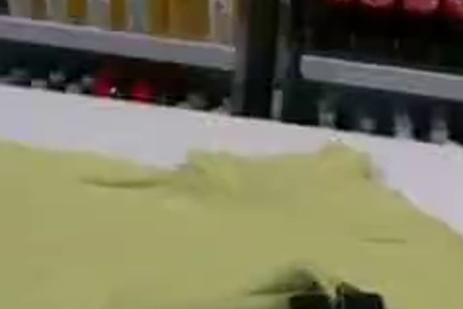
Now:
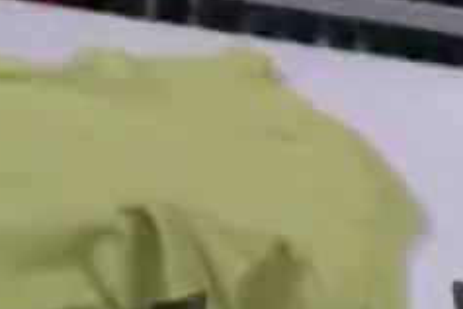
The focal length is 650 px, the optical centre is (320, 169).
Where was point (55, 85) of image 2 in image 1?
[168, 188]
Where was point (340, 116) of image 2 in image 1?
[438, 214]
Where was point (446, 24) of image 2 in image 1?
out of view
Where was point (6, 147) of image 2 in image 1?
[131, 255]
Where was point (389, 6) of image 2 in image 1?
out of view
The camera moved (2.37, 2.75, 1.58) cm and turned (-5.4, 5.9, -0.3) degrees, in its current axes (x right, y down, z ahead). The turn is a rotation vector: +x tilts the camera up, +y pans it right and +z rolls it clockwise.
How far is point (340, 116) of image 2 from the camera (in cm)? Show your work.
Same point in image 1: (438, 214)
Lens distortion: small
With the camera's turn undone = (438, 214) rotated by (5.4, -5.9, 0.3) degrees = (370, 153)
Disparity in y = 153 - 116 = 37 px
Pixels from centre = 153 - 169 = -16 px
Depth = (focal length * move down - pixels from centre * move ahead) / disparity = (650 * 2.75 - (-16) * 1.58) / 37 = (1787.5 - (-25.28)) / 37 = 1812.78 / 37 = 49.0 cm
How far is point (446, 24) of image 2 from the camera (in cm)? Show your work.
Same point in image 1: out of view, so can't triangulate
Depth ≈ 108.0 cm
